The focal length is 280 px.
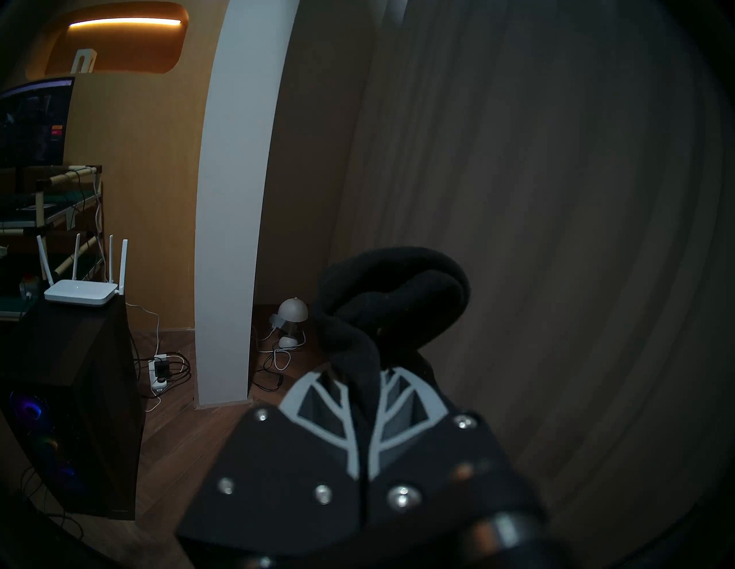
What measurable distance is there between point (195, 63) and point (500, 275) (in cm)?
157.1

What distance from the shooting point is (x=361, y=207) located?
1666 mm

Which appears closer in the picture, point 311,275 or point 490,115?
point 490,115

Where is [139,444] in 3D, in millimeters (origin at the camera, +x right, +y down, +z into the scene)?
(-799, 574, 835)

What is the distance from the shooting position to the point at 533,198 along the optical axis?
0.778 m

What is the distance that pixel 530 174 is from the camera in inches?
30.67

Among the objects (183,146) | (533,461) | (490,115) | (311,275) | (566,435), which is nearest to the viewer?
(566,435)

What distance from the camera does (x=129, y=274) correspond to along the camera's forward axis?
1296mm

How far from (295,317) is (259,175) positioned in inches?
33.81

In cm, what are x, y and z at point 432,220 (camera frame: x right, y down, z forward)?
(28.6, -26.4, 114.5)

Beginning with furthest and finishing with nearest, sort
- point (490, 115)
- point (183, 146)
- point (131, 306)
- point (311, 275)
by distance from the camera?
point (311, 275), point (131, 306), point (183, 146), point (490, 115)

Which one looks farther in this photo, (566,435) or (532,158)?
(532,158)

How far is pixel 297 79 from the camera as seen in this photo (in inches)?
58.91

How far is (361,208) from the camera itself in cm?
166.5

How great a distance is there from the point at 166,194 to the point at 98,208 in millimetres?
320

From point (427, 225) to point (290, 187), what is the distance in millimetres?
1004

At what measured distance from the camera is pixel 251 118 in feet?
2.622

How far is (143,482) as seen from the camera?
2.404 ft

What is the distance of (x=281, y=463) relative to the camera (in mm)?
61

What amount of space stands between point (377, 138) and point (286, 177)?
0.608m

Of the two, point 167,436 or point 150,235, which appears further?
point 150,235

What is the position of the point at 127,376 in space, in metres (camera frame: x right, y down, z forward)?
(-0.761, 0.299, 0.787)

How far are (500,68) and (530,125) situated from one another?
27.6cm
